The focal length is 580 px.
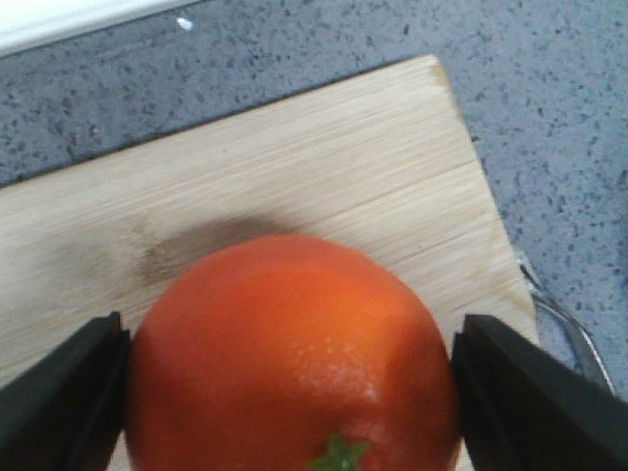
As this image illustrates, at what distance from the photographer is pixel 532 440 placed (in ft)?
0.286

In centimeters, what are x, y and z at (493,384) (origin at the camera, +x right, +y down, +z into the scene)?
(3.0, 2.5, 10.0)

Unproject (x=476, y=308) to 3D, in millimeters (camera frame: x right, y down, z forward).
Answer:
(46, 21, 170)

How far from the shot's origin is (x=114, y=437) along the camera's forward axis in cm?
10.6

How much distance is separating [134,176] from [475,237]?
0.097 meters

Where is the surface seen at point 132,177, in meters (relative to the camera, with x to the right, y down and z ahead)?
(-0.047, -0.015, 0.148)

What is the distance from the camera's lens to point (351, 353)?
9.4 cm

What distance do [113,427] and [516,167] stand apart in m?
0.148

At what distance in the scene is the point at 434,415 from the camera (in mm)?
101

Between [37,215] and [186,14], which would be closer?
[37,215]

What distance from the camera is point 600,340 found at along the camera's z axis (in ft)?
0.649

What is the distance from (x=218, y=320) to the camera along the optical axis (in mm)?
97

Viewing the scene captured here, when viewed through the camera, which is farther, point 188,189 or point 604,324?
point 604,324

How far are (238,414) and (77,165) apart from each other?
0.086m

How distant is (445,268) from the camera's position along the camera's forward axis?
0.169m

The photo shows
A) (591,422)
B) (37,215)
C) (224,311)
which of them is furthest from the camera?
(37,215)

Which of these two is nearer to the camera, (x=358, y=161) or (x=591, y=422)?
(x=591, y=422)

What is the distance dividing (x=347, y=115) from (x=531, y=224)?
7.5cm

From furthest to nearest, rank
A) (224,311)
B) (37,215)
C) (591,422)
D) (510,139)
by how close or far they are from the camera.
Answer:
(510,139) > (37,215) > (224,311) > (591,422)

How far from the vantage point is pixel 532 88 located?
199mm

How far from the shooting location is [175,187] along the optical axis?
15.1 centimetres

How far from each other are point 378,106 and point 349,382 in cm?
9.6

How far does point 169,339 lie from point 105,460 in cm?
2.4
